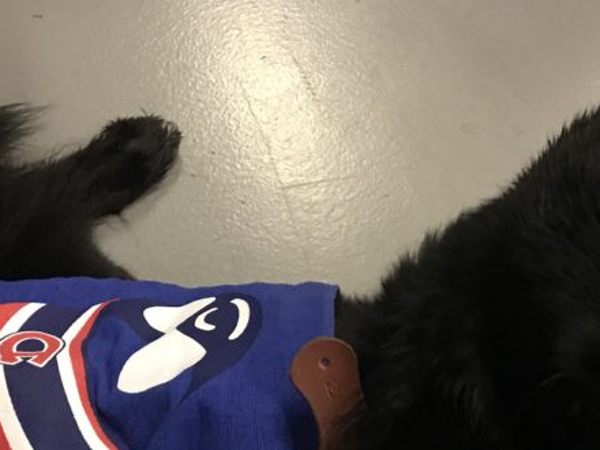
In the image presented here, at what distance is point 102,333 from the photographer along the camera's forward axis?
3.30 ft

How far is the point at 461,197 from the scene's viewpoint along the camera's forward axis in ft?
5.58

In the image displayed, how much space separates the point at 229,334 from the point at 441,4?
1.14m

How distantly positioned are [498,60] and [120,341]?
1101 mm

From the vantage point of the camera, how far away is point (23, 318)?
1.04m

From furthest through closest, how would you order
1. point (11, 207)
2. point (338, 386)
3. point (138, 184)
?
point (138, 184)
point (11, 207)
point (338, 386)

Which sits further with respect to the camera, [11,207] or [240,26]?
[240,26]

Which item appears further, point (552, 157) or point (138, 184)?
point (138, 184)

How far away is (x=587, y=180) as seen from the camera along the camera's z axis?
848 mm

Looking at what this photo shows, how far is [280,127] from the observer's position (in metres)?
1.78

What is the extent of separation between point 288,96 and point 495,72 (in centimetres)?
39

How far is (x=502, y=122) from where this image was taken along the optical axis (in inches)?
69.9

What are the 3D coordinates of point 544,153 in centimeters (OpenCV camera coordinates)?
(23, -7, 94)

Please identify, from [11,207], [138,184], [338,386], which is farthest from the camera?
[138,184]

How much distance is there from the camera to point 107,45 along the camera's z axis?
188 cm

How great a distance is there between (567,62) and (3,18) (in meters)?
1.07

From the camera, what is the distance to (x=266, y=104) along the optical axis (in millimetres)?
1808

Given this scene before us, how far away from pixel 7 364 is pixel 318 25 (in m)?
1.12

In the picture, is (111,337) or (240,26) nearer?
(111,337)

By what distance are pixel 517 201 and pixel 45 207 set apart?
0.78 m

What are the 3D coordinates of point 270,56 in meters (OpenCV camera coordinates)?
(-0.05, -0.31, 1.86)

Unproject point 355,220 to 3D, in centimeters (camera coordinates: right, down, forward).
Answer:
(9, -1, 168)

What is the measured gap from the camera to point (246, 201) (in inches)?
67.2
